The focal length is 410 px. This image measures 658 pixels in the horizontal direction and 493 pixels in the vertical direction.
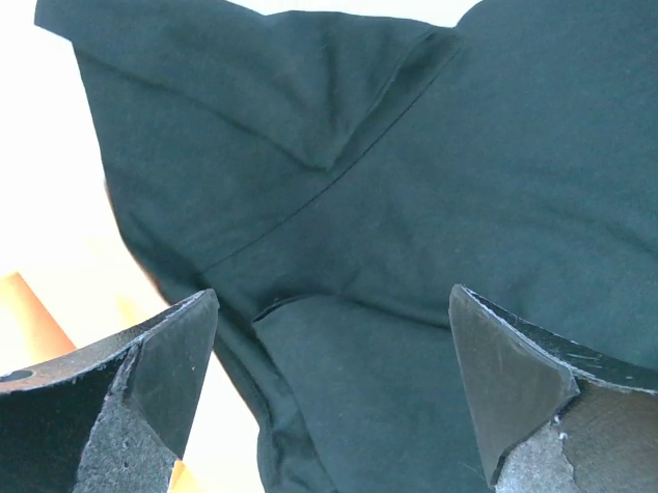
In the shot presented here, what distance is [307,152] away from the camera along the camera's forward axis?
0.774ft

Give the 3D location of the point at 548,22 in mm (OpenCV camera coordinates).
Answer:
(123, -126, 224)

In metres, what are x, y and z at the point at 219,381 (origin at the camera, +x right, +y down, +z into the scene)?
(-0.067, 0.082, 0.248)

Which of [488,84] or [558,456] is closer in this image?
[558,456]

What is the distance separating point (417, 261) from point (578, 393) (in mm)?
181

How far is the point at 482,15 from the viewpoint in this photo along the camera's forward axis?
22.5 centimetres

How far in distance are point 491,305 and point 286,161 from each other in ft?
0.510

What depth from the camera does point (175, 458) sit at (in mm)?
112

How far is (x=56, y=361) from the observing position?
86 millimetres

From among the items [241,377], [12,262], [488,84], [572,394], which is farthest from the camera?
[241,377]

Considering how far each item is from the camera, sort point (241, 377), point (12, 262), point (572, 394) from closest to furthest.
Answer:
point (572, 394) → point (12, 262) → point (241, 377)

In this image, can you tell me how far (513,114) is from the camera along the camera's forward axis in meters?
0.233

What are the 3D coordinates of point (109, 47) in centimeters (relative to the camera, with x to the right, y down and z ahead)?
(-12.4, -11.3, 23.0)

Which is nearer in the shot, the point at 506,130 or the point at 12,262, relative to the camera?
the point at 12,262

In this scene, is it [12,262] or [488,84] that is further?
[488,84]

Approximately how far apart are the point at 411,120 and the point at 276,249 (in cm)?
11.0

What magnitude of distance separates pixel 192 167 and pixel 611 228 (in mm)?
256

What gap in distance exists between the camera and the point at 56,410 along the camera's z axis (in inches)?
2.56

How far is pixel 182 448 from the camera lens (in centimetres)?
11.6

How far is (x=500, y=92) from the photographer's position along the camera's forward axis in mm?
232

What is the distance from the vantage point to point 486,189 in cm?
24.1

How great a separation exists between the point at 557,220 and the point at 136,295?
0.255 meters
